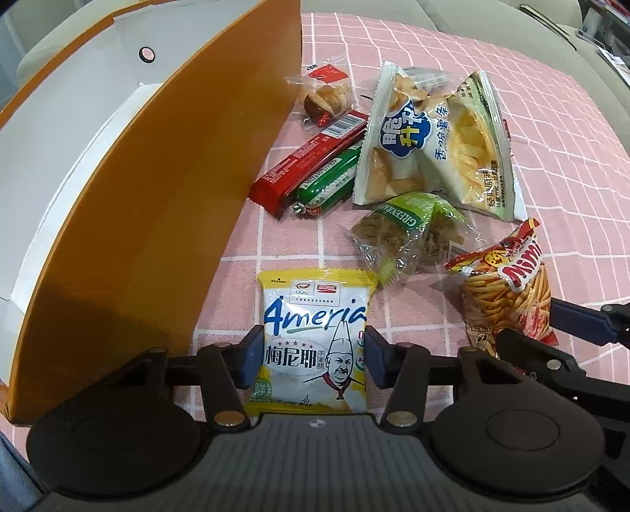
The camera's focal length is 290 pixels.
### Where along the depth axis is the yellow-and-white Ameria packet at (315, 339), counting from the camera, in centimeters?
14.8

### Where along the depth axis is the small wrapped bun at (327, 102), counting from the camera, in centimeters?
21.3

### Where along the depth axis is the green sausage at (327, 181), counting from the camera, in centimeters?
18.1

